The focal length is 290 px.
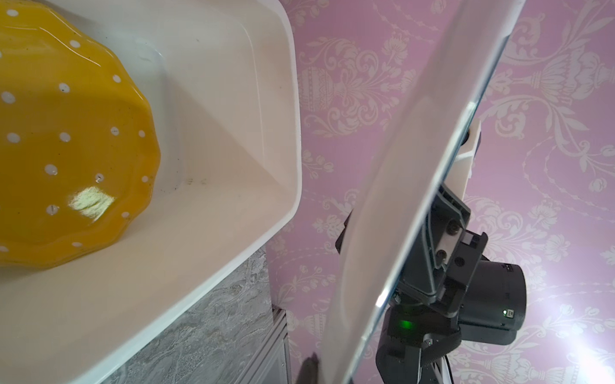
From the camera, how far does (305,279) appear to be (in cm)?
74.0

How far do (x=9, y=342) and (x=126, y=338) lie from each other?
0.189 ft

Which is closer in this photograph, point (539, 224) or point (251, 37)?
point (251, 37)

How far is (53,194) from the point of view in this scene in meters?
0.27

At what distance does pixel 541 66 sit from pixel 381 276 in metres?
0.57

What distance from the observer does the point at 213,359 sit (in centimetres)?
52.6

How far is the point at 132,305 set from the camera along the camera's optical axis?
0.21 meters

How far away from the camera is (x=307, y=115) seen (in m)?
0.62

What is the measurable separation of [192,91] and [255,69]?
99 mm

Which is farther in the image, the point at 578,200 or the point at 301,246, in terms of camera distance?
the point at 301,246

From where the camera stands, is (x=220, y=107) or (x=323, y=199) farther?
(x=323, y=199)

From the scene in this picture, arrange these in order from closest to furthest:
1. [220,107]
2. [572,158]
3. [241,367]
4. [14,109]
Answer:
[14,109], [220,107], [572,158], [241,367]

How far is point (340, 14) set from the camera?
0.55m

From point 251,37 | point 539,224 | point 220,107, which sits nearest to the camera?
point 251,37

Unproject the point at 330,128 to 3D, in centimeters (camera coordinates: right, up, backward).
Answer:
(5.2, 12.3, -61.4)

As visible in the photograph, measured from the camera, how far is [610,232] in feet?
1.54

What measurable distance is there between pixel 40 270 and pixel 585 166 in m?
0.73

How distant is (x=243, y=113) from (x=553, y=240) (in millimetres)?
582

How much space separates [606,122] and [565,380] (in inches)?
19.47

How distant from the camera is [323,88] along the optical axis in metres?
0.60

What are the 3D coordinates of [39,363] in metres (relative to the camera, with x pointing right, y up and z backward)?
(-0.135, -0.082, -0.153)

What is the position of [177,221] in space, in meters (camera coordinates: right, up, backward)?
(-0.146, -0.032, -0.339)

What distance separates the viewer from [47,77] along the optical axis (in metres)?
0.27
